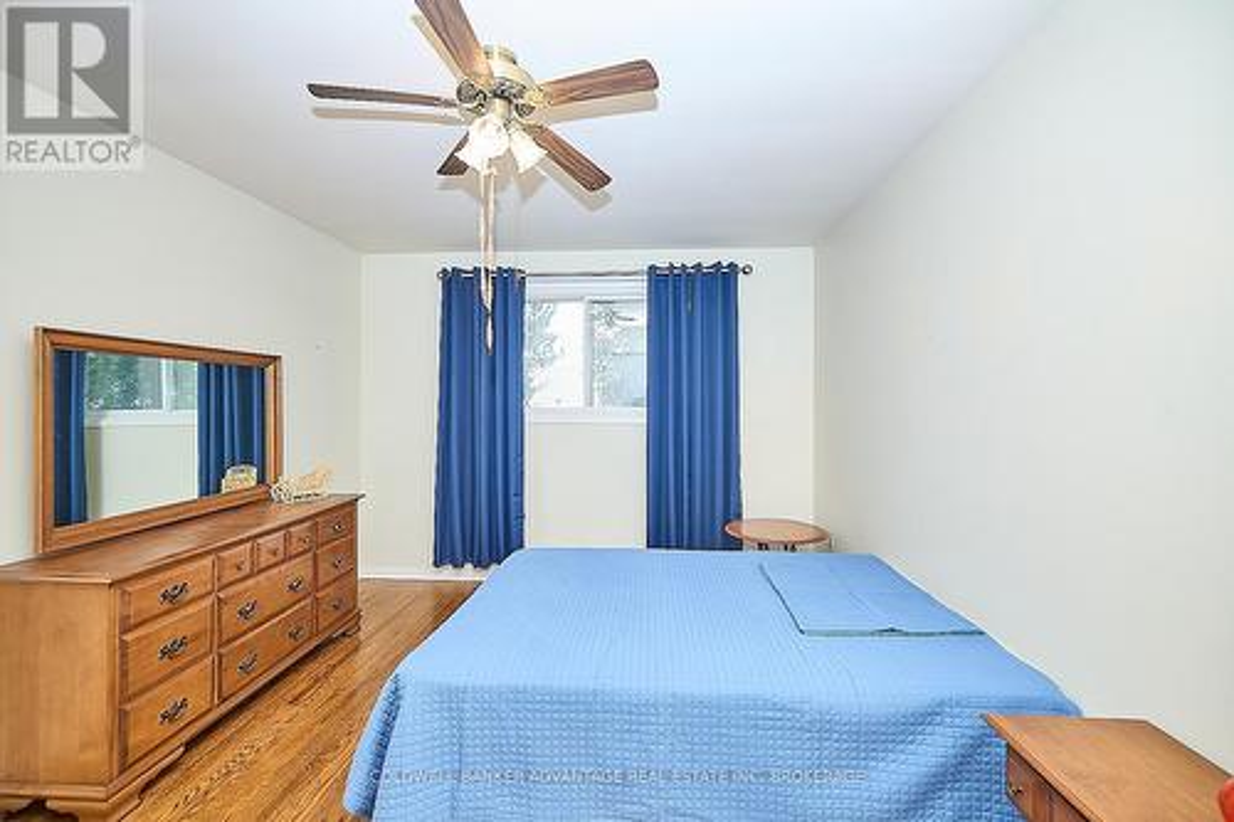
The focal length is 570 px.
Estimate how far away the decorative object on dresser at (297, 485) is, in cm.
325.1
